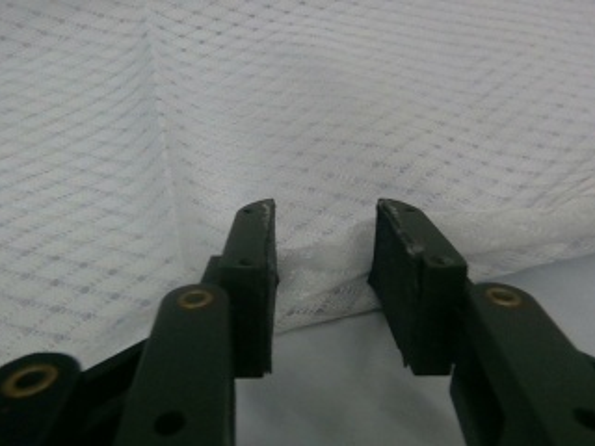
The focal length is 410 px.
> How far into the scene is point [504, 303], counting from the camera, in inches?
Approx. 2.6 inches
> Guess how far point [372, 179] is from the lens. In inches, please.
Approx. 5.5 inches
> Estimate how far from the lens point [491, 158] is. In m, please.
Approx. 0.143 metres
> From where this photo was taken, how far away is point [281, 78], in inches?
Approx. 6.4 inches
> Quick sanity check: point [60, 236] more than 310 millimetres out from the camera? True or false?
False
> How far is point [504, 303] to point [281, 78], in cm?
Approx. 12.6 centimetres
